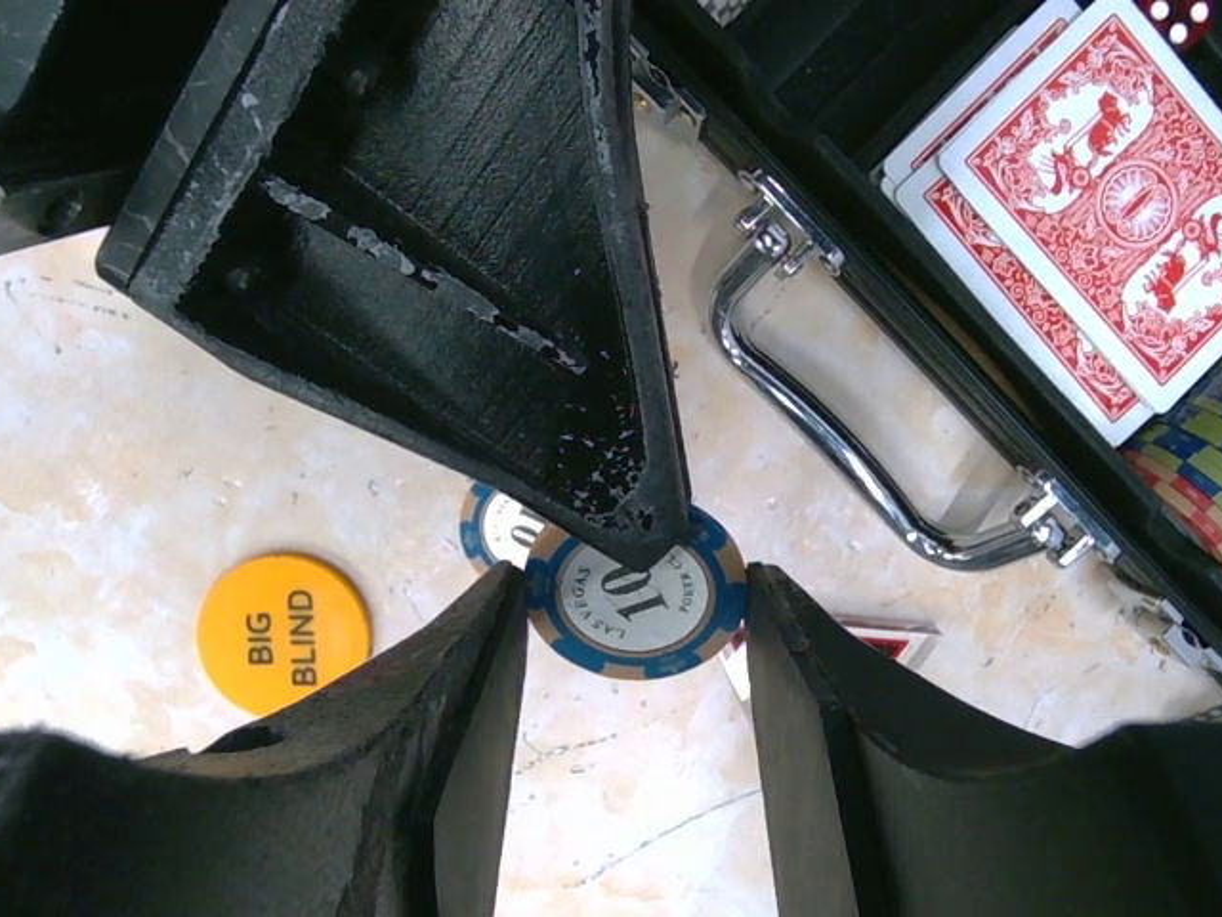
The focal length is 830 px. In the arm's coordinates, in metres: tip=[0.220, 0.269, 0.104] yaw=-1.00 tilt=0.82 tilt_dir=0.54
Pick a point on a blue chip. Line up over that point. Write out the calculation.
Blue chip: at (632, 621)
Where the gripper would land: (643, 577)
Offset right in the picture ≈ -0.001 m
Offset up in the picture ≈ -0.008 m
Picture right, in the arm's axes = (cos(yaw), sin(yaw)) = (cos(-1.00), sin(-1.00)) = (0.540, -0.841)
Picture up, in the arm's axes = (-sin(yaw), cos(yaw)) = (0.841, 0.540)
Move = offset right * picture right + offset up * picture up = -0.001 * (0.540, -0.841) + (-0.008) * (0.841, 0.540) = (-0.007, -0.003) m
Target = tip + move = (0.220, 0.269) + (-0.007, -0.003) = (0.213, 0.266) m
Length of the move = sqrt((-0.007)^2 + (-0.003)^2) = 0.008 m
Lined up already (within 0.02 m)? 0.008 < 0.02, so yes
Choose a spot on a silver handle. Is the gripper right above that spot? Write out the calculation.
Silver handle: at (785, 243)
Where the gripper would land: (643, 577)
Offset right in the picture ≈ 0.036 m
Offset up in the picture ≈ 0.072 m
Picture right, in the arm's axes = (cos(yaw), sin(yaw)) = (cos(-1.00), sin(-1.00)) = (0.540, -0.841)
Picture up, in the arm's axes = (-sin(yaw), cos(yaw)) = (0.841, 0.540)
Move = offset right * picture right + offset up * picture up = 0.036 * (0.540, -0.841) + 0.072 * (0.841, 0.540) = (0.080, 0.009) m
Target = tip + move = (0.220, 0.269) + (0.080, 0.009) = (0.300, 0.278) m
Length of the move = sqrt(0.080^2 + 0.009^2) = 0.081 m
Lined up (within 0.02 m)? 0.081 >= 0.02, so no
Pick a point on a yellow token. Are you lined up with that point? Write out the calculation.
Yellow token: at (285, 629)
Where the gripper would land: (643, 577)
Offset right in the picture ≈ -0.100 m
Offset up in the picture ≈ -0.032 m
Picture right, in the arm's axes = (cos(yaw), sin(yaw)) = (cos(-1.00), sin(-1.00)) = (0.540, -0.841)
Picture up, in the arm's axes = (-sin(yaw), cos(yaw)) = (0.841, 0.540)
Move = offset right * picture right + offset up * picture up = -0.100 * (0.540, -0.841) + (-0.032) * (0.841, 0.540) = (-0.081, 0.067) m
Target = tip + move = (0.220, 0.269) + (-0.081, 0.067) = (0.139, 0.336) m
Length of the move = sqrt((-0.081)^2 + 0.067^2) = 0.105 m
Lined up (within 0.02 m)? 0.105 >= 0.02, so no
